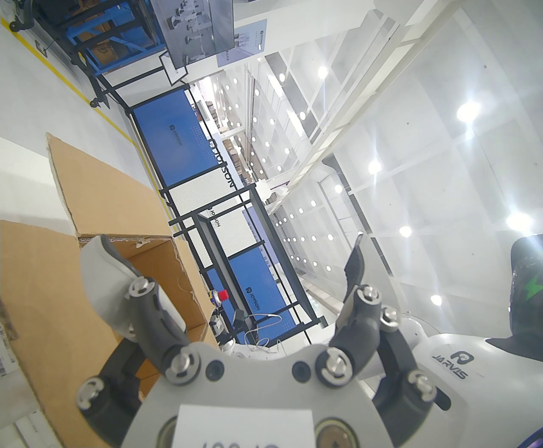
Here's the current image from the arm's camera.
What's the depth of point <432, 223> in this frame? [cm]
415.5
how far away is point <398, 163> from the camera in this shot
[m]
4.292
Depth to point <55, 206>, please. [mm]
380
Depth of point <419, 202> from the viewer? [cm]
422.6
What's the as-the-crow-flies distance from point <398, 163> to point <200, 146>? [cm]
409.7
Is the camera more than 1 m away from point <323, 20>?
Yes.
